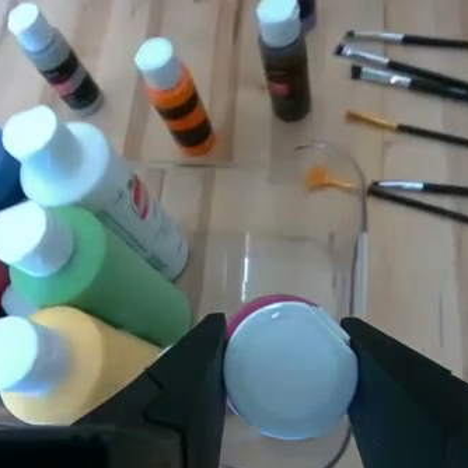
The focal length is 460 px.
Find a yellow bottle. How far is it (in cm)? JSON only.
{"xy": [59, 362], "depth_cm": 17.6}
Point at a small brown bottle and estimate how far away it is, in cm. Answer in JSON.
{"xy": [283, 46], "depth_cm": 30.3}
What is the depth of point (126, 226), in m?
0.257
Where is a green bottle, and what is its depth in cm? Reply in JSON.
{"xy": [77, 268], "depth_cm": 20.2}
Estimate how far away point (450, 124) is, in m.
0.347
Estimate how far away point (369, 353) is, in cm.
8.5
